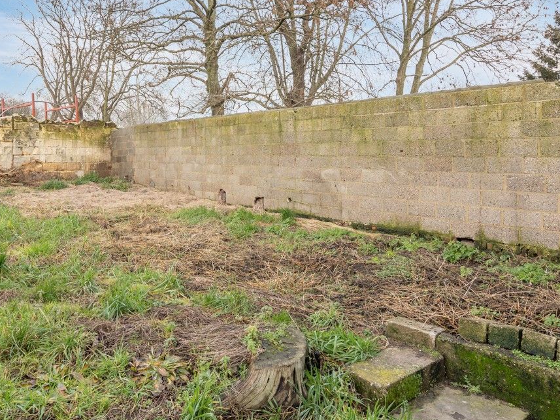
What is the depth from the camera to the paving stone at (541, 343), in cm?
210.9
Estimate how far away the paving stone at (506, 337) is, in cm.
220.3
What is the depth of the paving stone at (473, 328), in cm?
230.3
